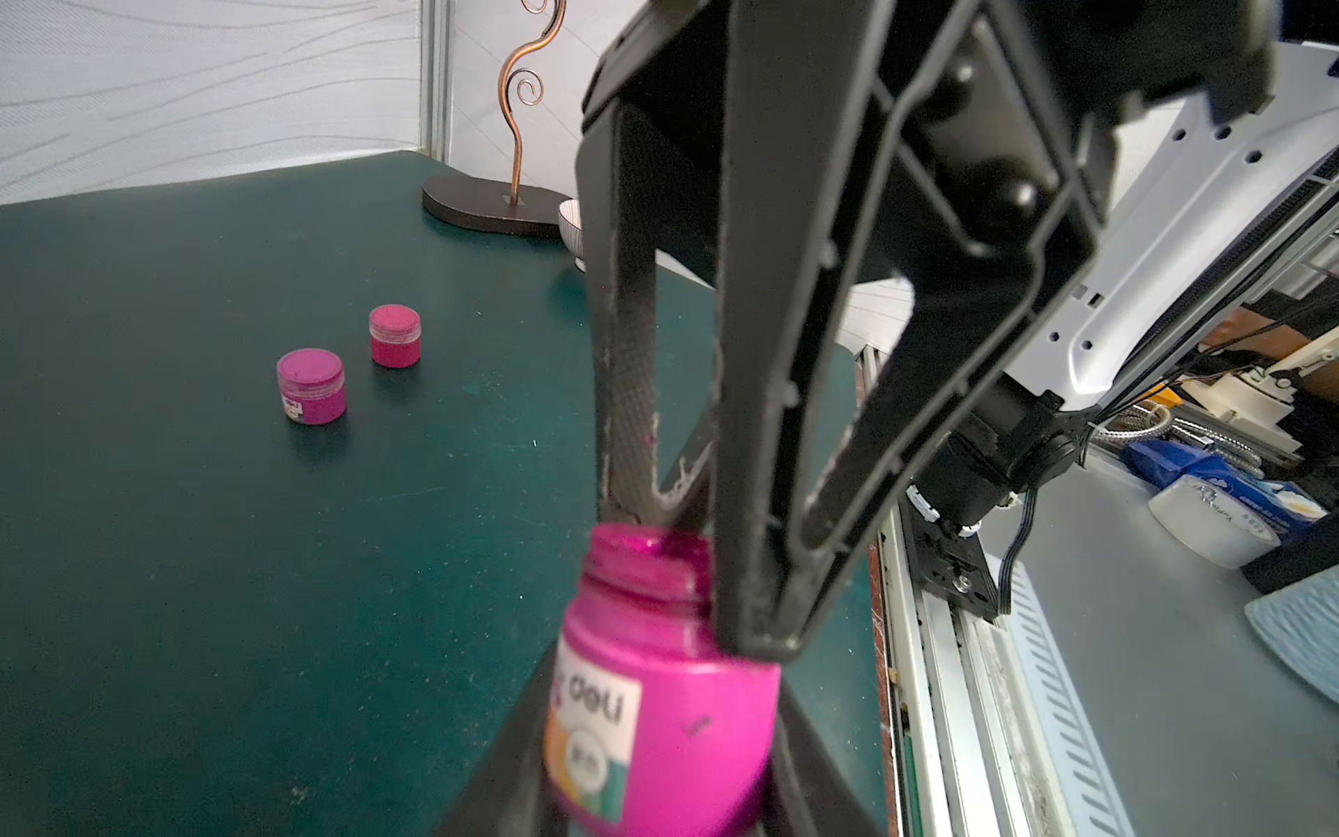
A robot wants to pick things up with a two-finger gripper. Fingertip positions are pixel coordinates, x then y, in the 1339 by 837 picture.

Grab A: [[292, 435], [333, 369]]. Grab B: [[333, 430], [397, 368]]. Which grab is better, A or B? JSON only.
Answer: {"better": "A", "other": "slips"}

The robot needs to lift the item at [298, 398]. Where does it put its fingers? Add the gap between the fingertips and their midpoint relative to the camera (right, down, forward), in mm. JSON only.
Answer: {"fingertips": [[260, 406], [363, 395]], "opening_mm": 54, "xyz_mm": [-223, -2, 301]}

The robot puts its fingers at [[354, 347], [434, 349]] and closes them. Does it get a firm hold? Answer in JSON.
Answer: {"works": true}

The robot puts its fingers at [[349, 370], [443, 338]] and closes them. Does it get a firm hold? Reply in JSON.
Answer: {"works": true}

